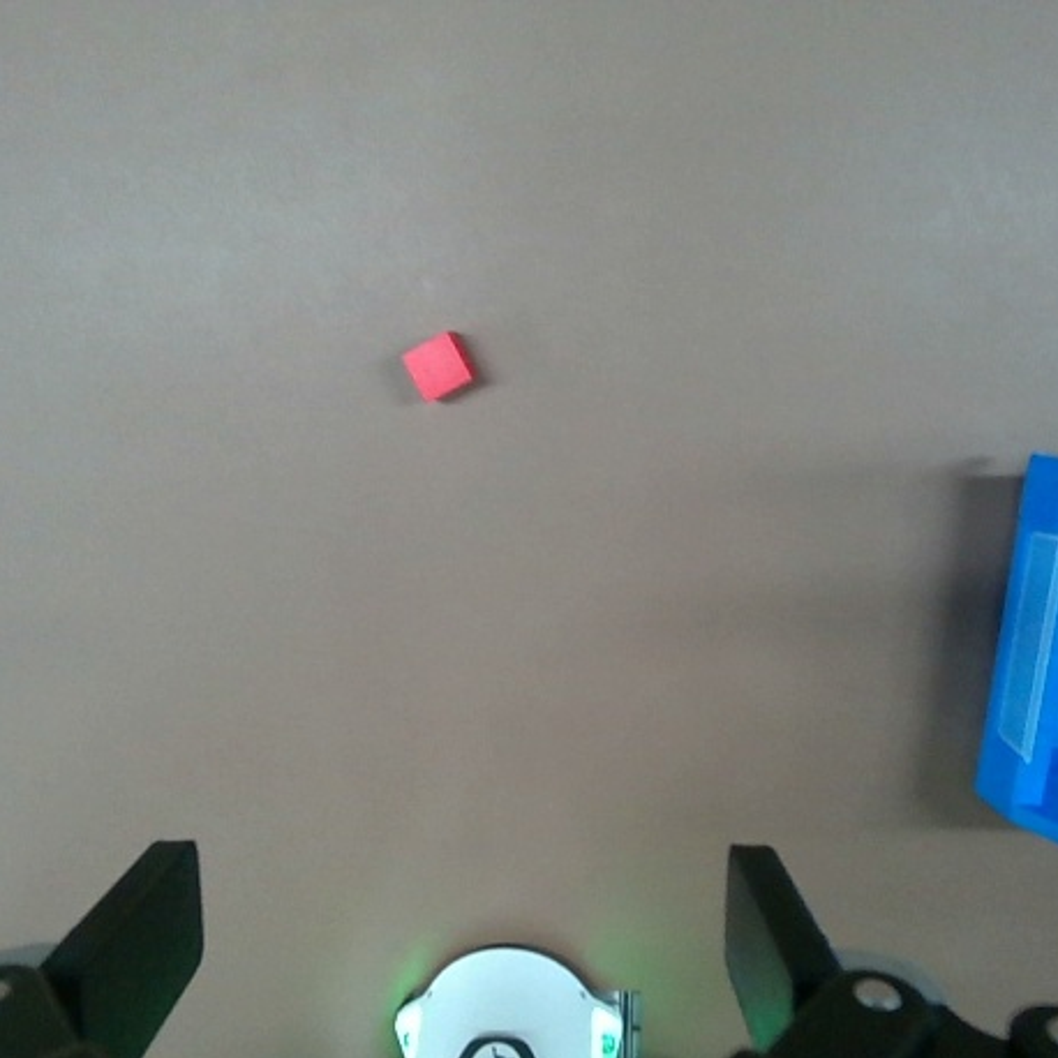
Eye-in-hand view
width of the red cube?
4.3 cm or so.

